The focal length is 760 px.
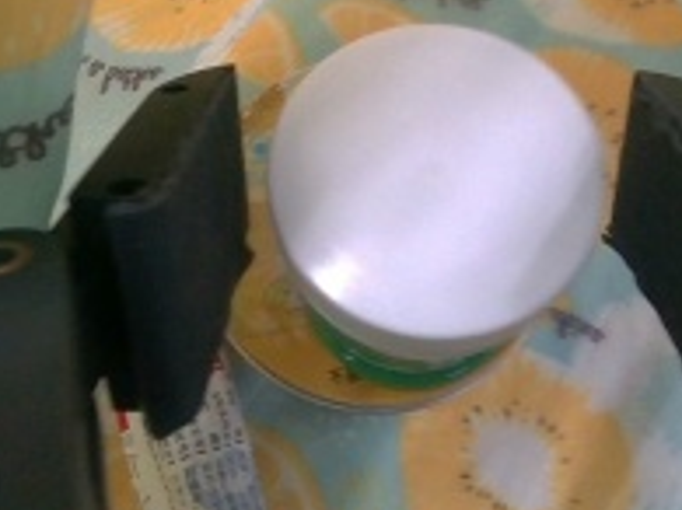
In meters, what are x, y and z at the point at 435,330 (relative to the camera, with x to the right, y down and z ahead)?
(0.010, 0.007, 0.077)

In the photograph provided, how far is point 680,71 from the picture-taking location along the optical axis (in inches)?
6.94

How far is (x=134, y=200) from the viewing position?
0.08 meters

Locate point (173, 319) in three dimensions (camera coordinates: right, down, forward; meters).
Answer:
(-0.018, 0.007, 0.083)

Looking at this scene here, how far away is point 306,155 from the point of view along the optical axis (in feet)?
0.27

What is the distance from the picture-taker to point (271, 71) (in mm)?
179

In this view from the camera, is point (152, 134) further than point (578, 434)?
No

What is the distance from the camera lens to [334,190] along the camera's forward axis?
82mm

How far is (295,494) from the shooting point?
155 millimetres

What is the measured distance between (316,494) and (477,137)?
9.6 cm

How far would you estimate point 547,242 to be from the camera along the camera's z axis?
79mm

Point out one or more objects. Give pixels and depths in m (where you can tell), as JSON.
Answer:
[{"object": "jar", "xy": [424, 200], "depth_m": 0.080}, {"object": "clear sachet", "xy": [183, 469]}]

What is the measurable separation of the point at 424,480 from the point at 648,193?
0.08 m

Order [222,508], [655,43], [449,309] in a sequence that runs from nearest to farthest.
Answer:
[449,309] → [222,508] → [655,43]

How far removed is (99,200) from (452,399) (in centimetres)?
9.9

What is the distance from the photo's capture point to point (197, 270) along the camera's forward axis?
8.9cm

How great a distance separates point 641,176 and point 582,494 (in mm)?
79

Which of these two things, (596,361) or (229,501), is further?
(596,361)
